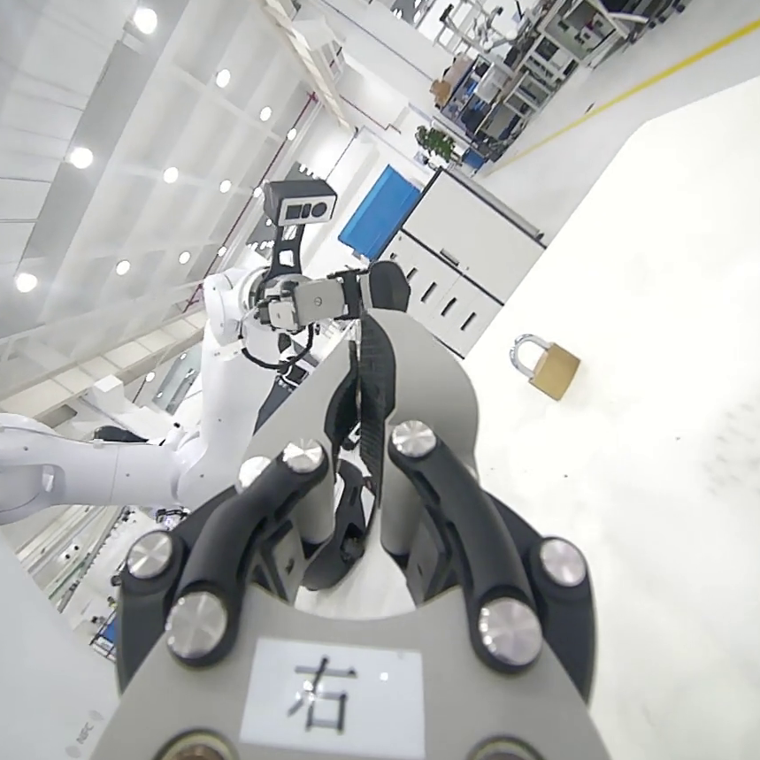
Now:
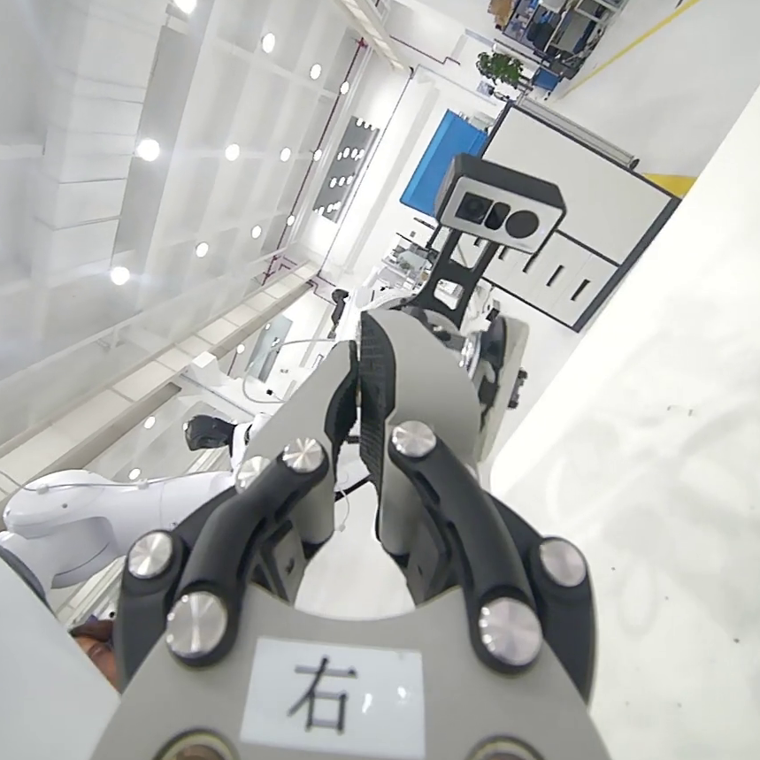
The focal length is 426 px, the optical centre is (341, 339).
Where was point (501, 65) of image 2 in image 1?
[436, 140]
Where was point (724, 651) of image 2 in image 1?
[554, 486]
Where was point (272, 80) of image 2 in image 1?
[222, 113]
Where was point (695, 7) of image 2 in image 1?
[597, 116]
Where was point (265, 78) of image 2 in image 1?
[215, 110]
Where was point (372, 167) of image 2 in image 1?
hidden
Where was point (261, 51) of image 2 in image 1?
[214, 85]
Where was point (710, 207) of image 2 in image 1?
[569, 240]
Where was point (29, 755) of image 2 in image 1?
out of view
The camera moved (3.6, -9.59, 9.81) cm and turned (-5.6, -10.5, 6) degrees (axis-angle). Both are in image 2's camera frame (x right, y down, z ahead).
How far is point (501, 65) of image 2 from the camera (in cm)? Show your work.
In image 1: (436, 140)
Lens distortion: small
Without the rotation = (436, 140) rotated by (5.6, 10.5, -6) degrees = (504, 59)
Shift in y = 59 - 65 = -6 px, too small to triangulate
Estimated depth ≈ 473.2 cm
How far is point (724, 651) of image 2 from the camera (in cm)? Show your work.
In image 1: (554, 486)
Lens distortion: too large to triangulate
Estimated depth ≈ 19.6 cm
